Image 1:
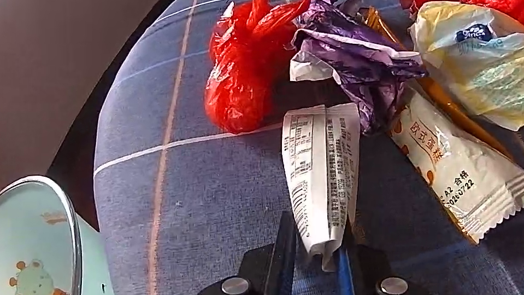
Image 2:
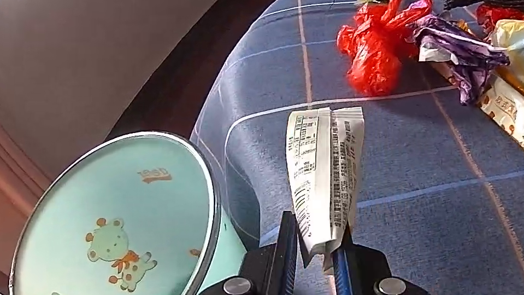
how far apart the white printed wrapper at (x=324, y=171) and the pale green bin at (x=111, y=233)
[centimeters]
About 32.2 cm, straight-line.

